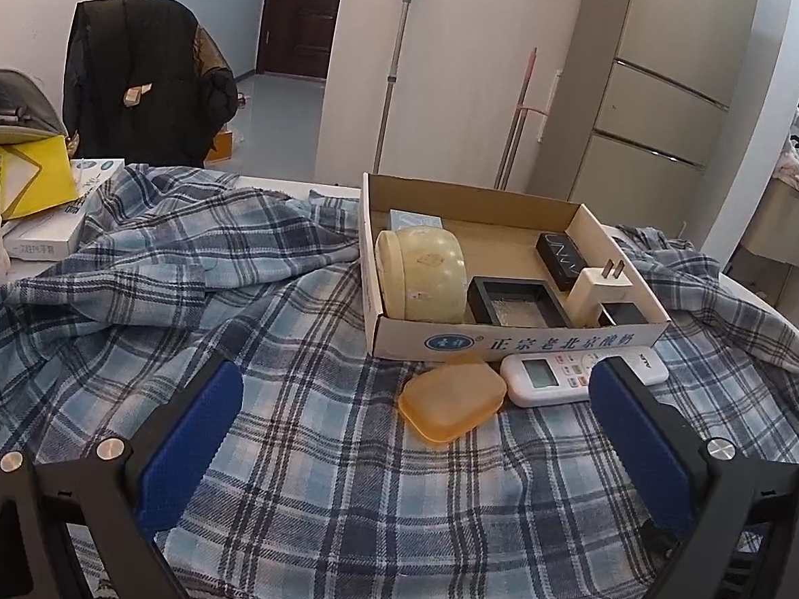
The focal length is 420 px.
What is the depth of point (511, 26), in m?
1.486
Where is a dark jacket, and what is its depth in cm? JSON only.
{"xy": [139, 79], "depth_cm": 106.6}
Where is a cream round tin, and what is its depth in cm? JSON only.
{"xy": [421, 272], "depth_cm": 23.7}
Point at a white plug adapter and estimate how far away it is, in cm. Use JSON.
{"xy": [602, 293], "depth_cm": 30.4}
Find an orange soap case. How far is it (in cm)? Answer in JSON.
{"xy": [452, 402], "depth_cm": 21.7}
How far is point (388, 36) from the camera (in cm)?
151.4
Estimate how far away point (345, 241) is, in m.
0.358
